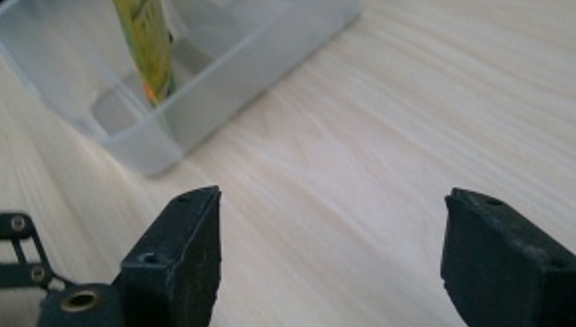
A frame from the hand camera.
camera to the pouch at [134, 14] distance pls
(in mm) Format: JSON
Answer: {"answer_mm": 238}
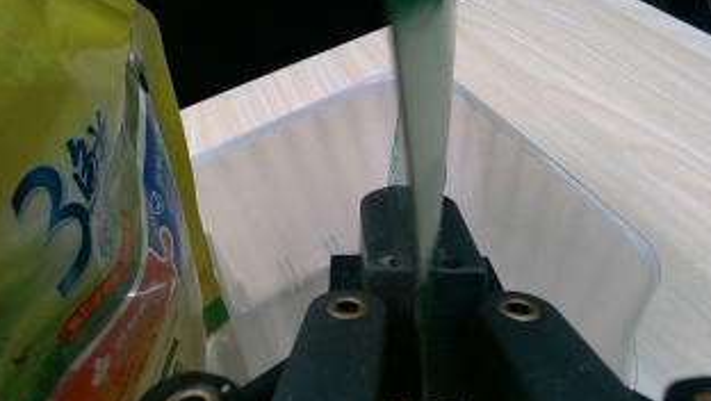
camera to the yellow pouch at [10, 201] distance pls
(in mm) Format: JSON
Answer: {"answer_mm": 75}
